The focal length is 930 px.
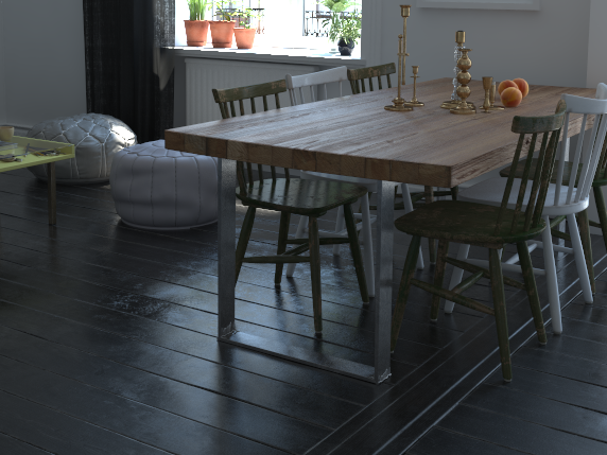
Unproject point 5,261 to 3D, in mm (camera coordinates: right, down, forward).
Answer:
(-1282, 143, 4058)

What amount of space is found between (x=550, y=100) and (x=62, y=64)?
3922mm

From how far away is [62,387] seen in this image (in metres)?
2.85

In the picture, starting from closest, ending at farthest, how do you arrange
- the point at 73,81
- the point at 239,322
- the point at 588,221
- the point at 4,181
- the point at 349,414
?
the point at 349,414
the point at 239,322
the point at 588,221
the point at 4,181
the point at 73,81

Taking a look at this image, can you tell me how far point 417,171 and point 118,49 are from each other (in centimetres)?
403

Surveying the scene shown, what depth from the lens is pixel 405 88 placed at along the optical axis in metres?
4.32

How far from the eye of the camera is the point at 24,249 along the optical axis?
4.23 m

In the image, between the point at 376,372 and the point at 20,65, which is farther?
the point at 20,65

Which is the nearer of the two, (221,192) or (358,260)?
(221,192)

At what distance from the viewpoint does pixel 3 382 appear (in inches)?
113

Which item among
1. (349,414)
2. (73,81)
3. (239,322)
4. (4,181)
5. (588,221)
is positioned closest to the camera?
(349,414)

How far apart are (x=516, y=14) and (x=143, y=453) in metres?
3.22

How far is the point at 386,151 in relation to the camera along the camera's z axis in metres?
2.74

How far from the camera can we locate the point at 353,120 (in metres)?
3.34

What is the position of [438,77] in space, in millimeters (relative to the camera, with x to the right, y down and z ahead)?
(744, -821, 5084)

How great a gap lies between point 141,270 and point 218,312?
852 millimetres

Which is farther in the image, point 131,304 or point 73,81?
point 73,81

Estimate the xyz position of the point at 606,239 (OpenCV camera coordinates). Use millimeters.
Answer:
(1277, 45, 3992)

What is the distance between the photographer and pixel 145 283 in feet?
12.5

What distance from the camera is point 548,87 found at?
4.48 meters

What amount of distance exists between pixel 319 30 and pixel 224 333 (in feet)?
10.6

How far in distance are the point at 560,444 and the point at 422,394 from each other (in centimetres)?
43

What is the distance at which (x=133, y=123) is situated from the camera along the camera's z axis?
6232mm
